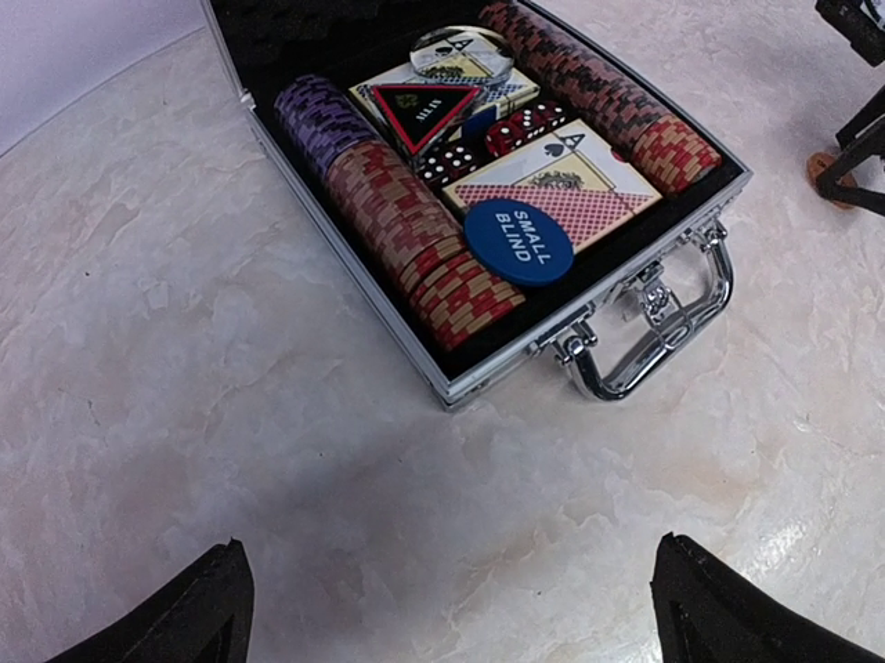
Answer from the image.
Query: In gripper-forward terms, how far away is the case at pixel (271, 40) from the tips?
Result: 0.211 meters
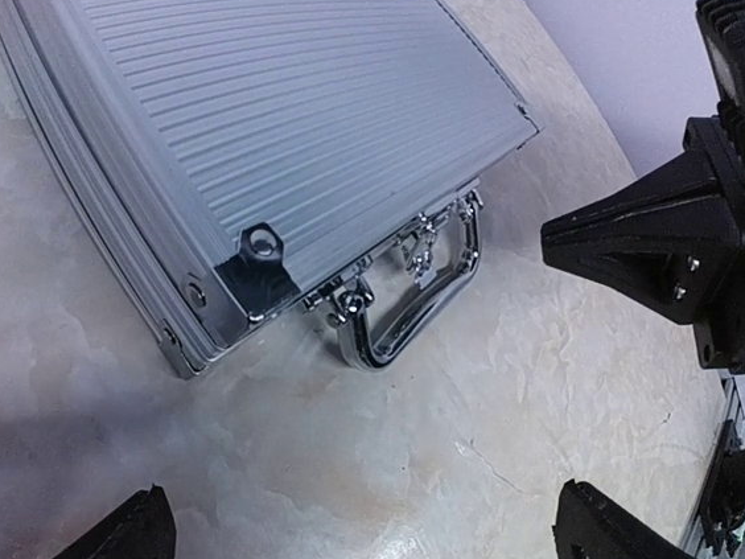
Query: In gripper-forward terms, how far away is the metal handle at pixel (369, 349) from the tips?
Result: 0.087 meters
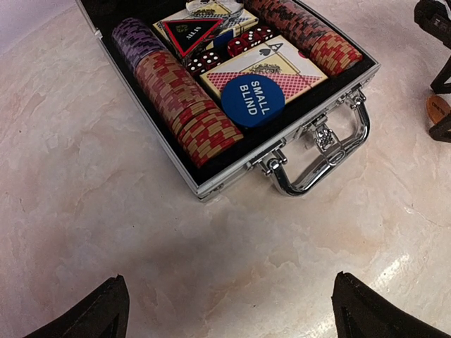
Query: In gripper-forward terms, how far away is the metal handle at pixel (335, 151) from the tips?
Result: 0.105 meters
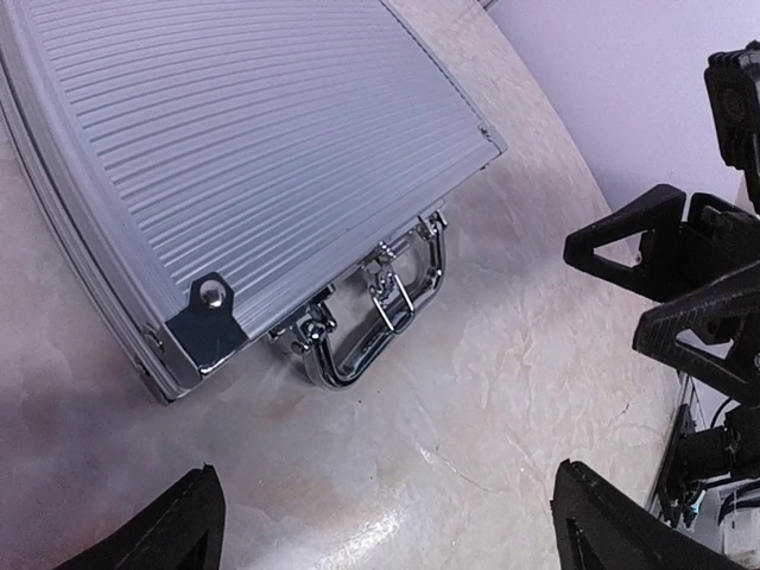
Query: In gripper-forward terms, how far away is the metal handle at pixel (397, 302) from the tips?
Result: 0.108 meters
